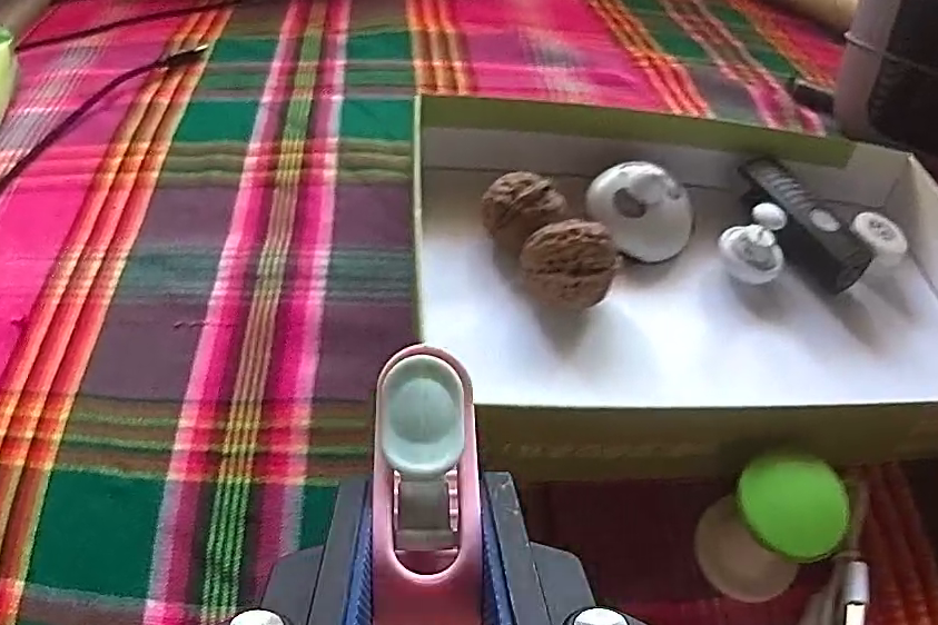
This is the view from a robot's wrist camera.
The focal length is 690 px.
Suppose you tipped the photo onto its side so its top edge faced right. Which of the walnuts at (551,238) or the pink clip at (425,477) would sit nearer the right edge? the walnuts
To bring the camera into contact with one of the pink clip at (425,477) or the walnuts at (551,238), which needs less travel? the pink clip
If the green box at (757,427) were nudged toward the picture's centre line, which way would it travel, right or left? left
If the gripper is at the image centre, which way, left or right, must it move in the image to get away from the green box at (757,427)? left
